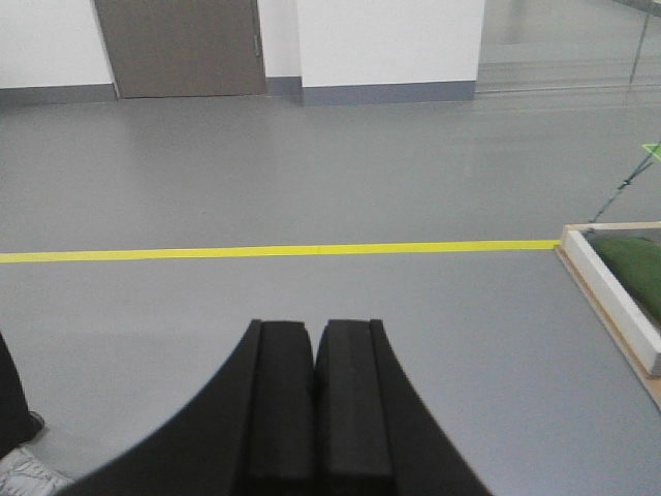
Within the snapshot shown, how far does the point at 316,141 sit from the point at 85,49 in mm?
1574

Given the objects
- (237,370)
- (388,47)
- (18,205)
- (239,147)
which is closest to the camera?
(237,370)

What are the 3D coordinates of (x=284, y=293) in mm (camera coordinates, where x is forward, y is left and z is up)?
(1508, 99, -204)

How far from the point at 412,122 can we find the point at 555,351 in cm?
157.4

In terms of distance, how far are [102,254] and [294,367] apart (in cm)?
177.1

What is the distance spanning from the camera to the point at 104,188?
2.153 m

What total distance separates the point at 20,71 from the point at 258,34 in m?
1.456

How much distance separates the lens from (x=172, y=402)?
46.93 inches

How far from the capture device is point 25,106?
10.309ft

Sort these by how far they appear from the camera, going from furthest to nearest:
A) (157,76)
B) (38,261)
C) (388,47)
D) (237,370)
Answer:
(157,76) > (388,47) > (38,261) > (237,370)

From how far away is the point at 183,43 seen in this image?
117.06 inches

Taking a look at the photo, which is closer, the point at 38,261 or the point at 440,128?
the point at 38,261

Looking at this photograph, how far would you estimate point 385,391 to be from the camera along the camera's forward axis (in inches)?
4.23

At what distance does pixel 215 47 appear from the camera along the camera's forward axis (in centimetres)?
297.6

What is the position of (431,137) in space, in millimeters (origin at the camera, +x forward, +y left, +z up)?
(2420, -534, 412)

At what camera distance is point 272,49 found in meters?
2.963

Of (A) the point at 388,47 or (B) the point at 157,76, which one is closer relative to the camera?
(A) the point at 388,47

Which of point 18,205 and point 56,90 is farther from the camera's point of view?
point 56,90

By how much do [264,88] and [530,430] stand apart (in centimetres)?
248.3

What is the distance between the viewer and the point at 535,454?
1042 mm

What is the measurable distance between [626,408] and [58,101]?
10.671 ft

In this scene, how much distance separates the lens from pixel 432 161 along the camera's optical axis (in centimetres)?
221.1

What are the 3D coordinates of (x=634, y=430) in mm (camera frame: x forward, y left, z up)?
(1074, -663, -431)
